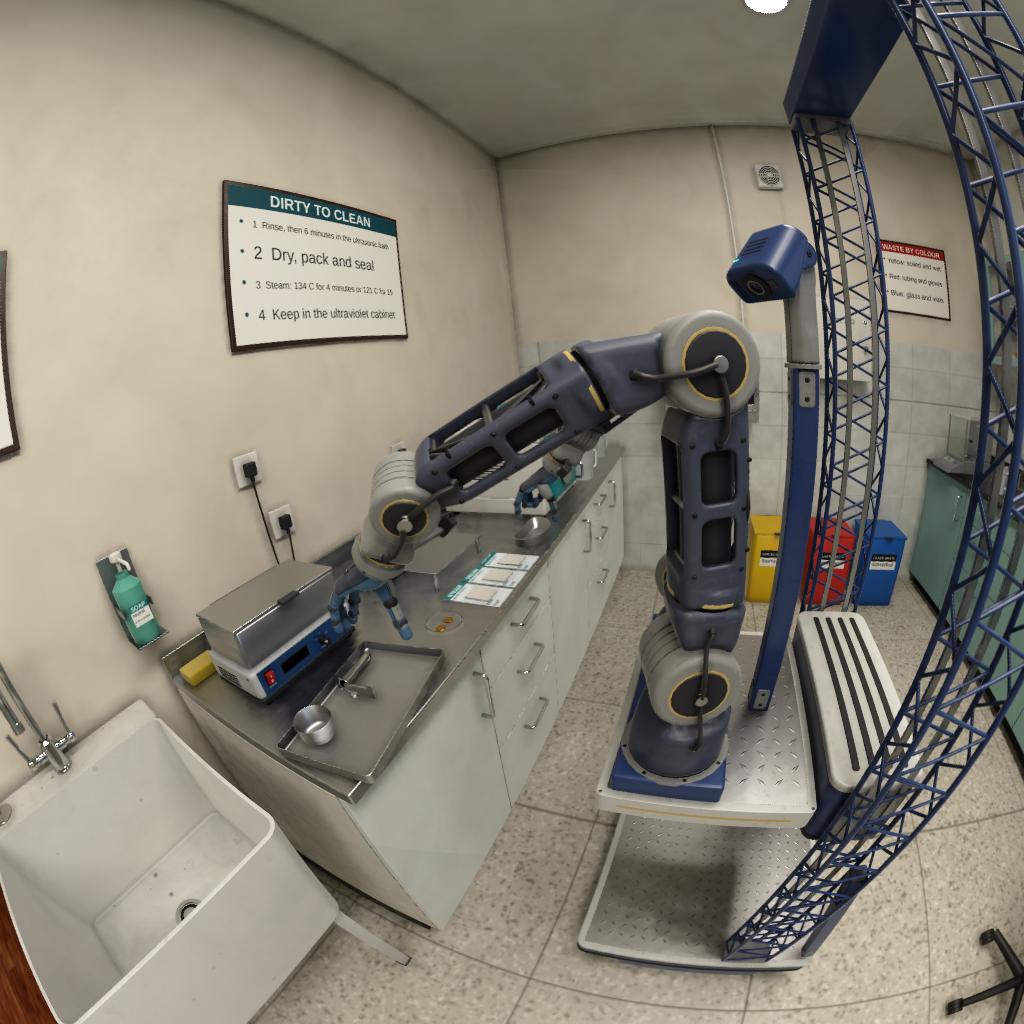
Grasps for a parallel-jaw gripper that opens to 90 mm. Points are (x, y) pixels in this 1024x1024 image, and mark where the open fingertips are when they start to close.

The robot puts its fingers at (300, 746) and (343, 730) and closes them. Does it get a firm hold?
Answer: Yes

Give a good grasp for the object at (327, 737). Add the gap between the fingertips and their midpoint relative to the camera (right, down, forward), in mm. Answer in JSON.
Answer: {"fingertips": [[305, 751], [341, 726]], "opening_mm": 82, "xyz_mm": [-324, 391, 634]}

